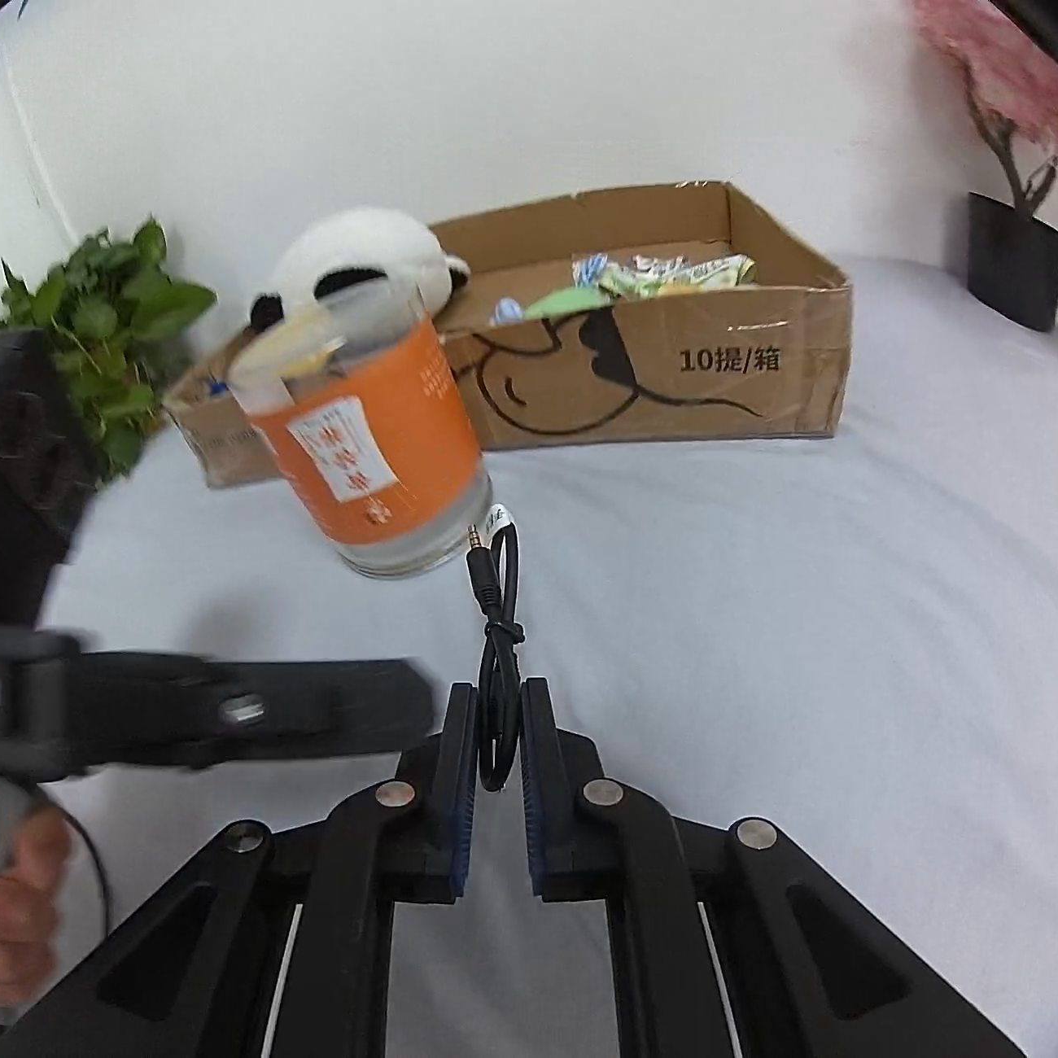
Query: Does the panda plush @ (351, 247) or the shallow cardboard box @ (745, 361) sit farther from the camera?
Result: the panda plush
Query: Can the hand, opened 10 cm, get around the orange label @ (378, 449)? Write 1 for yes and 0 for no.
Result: 1
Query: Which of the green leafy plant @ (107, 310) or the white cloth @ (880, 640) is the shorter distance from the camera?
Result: the white cloth
